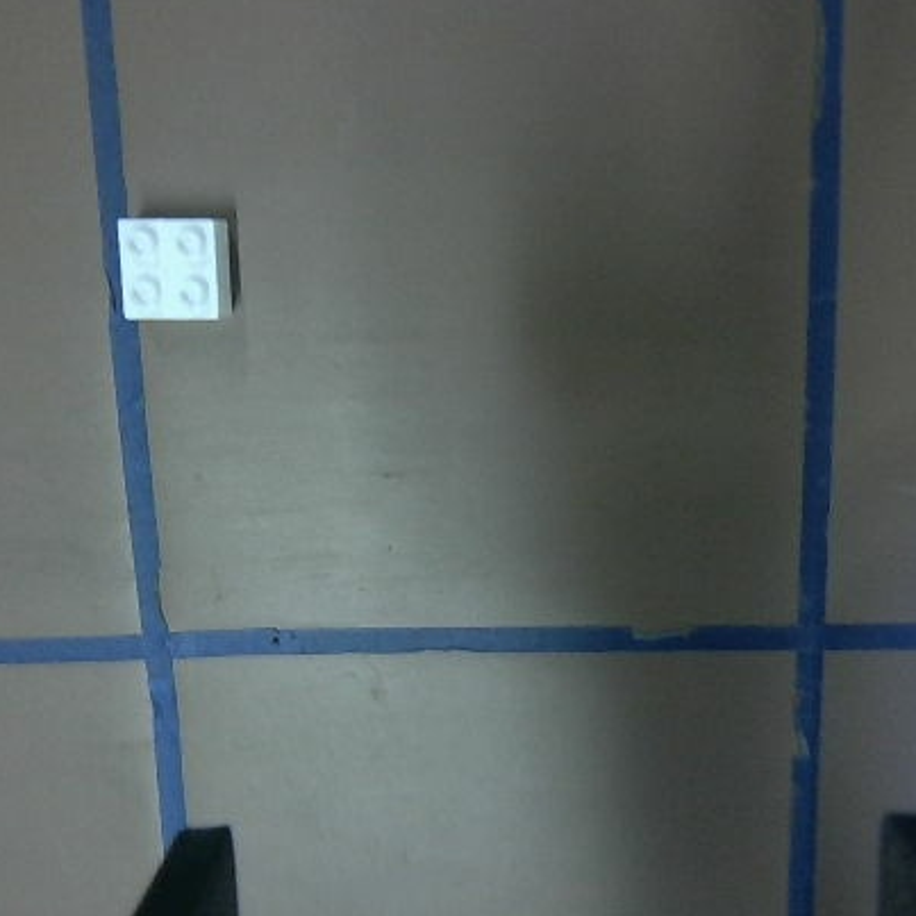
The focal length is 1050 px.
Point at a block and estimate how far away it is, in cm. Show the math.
Position in the image: (171, 257)
Opposite edges: (121, 269), (228, 269)
Apparent size = 228 − 121 = 107 px
Real size ≈ 3.7 cm
Depth = focal length × real size / apparent size = 1050 × 3.7 / 107 = 36.3 cm
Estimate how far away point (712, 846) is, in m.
0.41
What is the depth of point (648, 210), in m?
0.36
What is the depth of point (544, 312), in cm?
37.2
